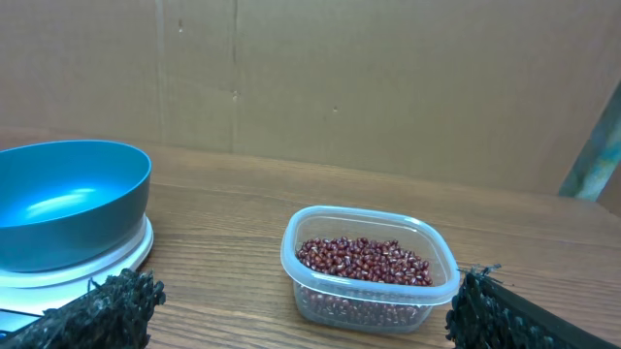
Q1. How much higher or lower than the tool line is the scale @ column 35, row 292, as seen by the wrist camera? (Unit: inches)
A1. Down: 5.2 inches

Q2. How far should you strafe to line up with the light blue bowl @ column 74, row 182? (Unit: inches)
A2. Left: 10.7 inches

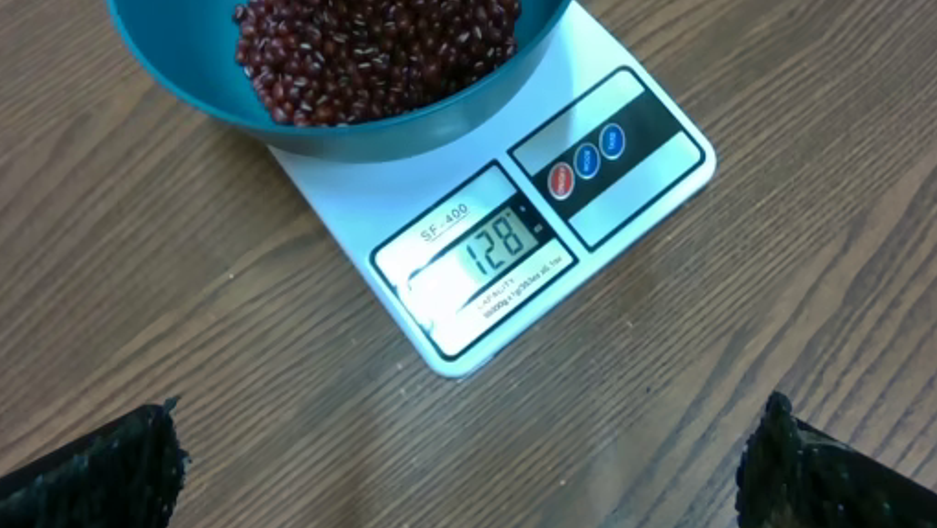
Q3. How far should you strafe to line up with the scale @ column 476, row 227? (Unit: inches)
A3. Right: 0.1 inches

